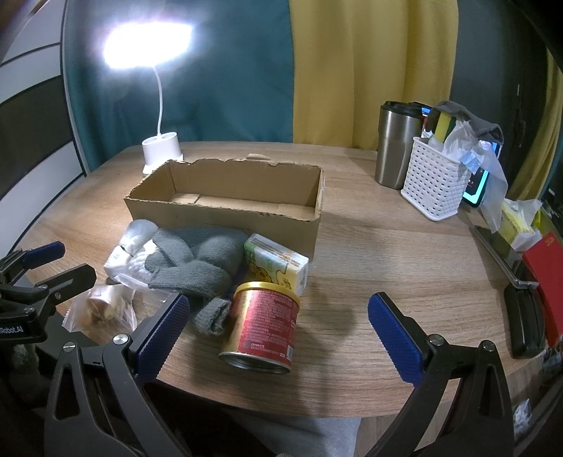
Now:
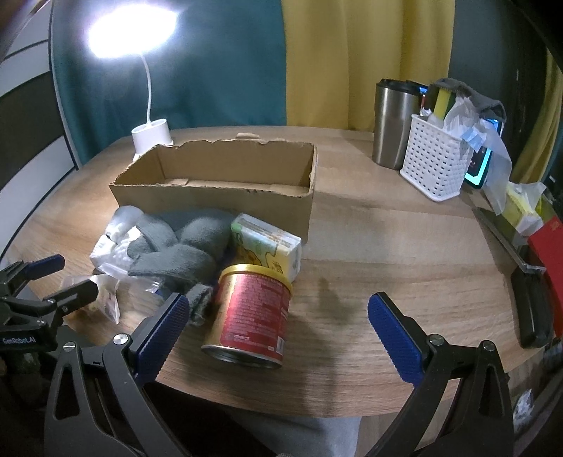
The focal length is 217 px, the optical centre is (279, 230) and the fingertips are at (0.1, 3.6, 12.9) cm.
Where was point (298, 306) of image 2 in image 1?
[304, 318]
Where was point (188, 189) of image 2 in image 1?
[204, 209]
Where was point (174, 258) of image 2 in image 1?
[193, 274]
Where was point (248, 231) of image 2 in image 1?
[261, 250]
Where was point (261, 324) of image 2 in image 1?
[275, 334]
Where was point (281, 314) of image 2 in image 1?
[291, 325]
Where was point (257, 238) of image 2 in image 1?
[269, 257]
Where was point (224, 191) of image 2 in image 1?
[239, 213]
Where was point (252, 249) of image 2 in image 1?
[264, 266]
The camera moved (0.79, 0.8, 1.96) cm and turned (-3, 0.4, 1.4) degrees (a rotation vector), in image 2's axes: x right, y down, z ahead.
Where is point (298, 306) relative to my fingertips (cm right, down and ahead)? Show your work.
Same point in image 1: (304, 318)
Lens distortion: small
Without the rotation = (304, 318) rotated by (3, -0.4, -1.4) degrees = (304, 304)
Disparity in x = 304 - 298 = 6 px, too small to triangulate
Estimated depth ≈ 18.0 cm
Right of the camera ≈ 1.7 cm
Down from the camera ≈ 6.6 cm
Offset = (right, down, depth) - fingertips = (1.7, 6.6, 18.0) - (0.1, 3.6, 12.9) = (1.6, 3.0, 5.1) cm
Between the fingers? no
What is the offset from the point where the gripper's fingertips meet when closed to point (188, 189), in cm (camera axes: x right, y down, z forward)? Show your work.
Same point in image 1: (204, 209)
Lens distortion: too large to triangulate
Estimated depth ≈ 19.4 cm
Right of the camera ≈ -8.7 cm
Down from the camera ≈ -3.9 cm
Offset = (right, down, depth) - fingertips = (-8.7, -3.9, 19.4) - (0.1, 3.6, 12.9) = (-8.8, -7.5, 6.5) cm
Between the fingers? no
